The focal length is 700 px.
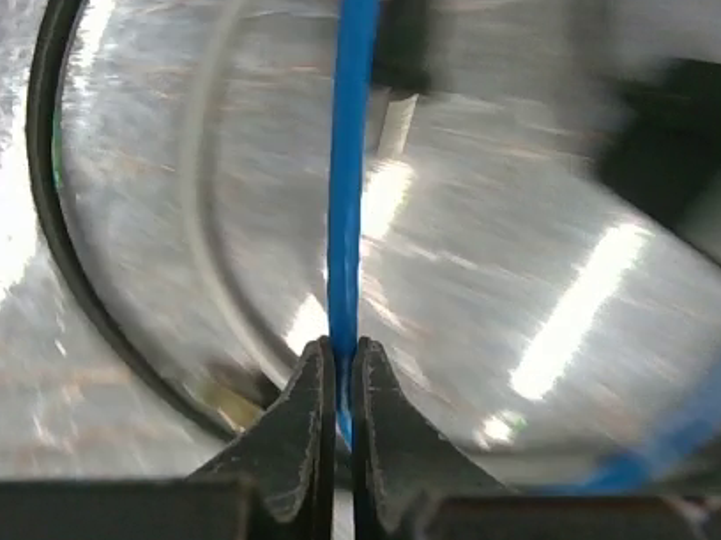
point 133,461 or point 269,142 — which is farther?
point 133,461

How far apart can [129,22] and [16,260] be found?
2.55 inches

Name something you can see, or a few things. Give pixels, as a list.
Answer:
- thin bright-blue cable [345, 147]

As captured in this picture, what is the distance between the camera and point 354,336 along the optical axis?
5.51 inches

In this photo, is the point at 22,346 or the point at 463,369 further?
the point at 463,369

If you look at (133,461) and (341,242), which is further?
(133,461)

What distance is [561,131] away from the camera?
179 millimetres

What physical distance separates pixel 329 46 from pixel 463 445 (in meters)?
0.12

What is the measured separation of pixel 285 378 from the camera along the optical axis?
0.636ft

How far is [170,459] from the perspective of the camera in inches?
7.84

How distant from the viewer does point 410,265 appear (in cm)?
18.7

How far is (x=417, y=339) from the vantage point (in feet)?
0.65

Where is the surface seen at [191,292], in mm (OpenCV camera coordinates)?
(-44, 6, 180)

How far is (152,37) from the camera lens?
0.509ft

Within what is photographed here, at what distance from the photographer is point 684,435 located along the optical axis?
0.743ft

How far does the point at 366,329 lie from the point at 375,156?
4.9 cm

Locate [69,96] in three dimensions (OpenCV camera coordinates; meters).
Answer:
(-0.066, -0.040, 0.157)

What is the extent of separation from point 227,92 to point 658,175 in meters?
0.10
